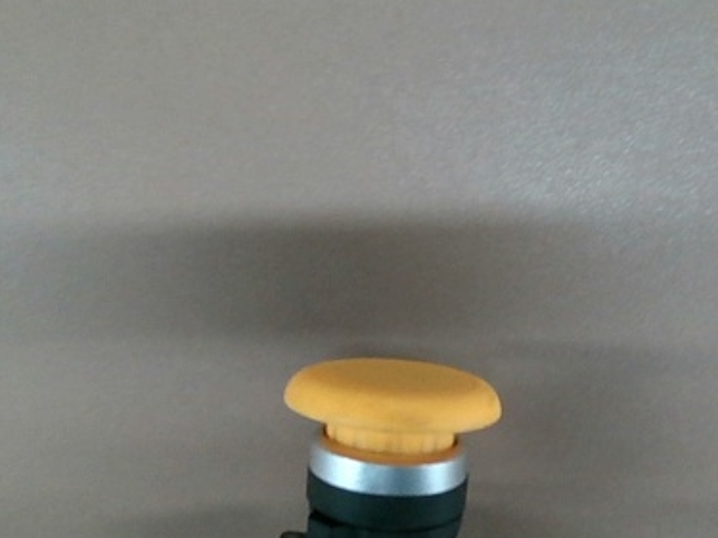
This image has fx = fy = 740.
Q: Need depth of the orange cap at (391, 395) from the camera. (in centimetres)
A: About 13.0 centimetres.
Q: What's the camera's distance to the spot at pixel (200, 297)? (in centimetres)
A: Roughly 18.6 centimetres.
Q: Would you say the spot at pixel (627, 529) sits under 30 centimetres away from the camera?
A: yes
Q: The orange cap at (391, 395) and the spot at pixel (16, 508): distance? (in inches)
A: Just about 4.9 inches.
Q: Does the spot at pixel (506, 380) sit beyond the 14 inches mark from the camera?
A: no
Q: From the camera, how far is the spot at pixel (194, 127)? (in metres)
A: About 0.183 metres from the camera.
